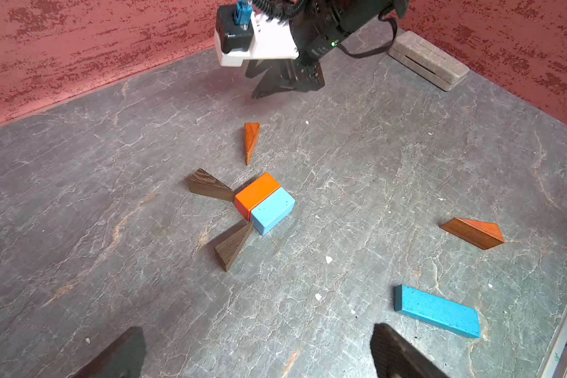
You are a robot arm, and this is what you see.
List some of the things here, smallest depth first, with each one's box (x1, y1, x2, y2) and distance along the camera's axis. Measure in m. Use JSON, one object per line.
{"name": "light blue block", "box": [395, 285, 481, 338], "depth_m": 0.273}
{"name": "light blue block", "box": [251, 187, 295, 235], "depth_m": 0.304}
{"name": "orange block", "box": [234, 173, 280, 221], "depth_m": 0.309}
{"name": "reddish brown wooden wedge", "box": [440, 218, 504, 250], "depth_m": 0.314}
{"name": "orange block", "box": [245, 123, 260, 165], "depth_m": 0.391}

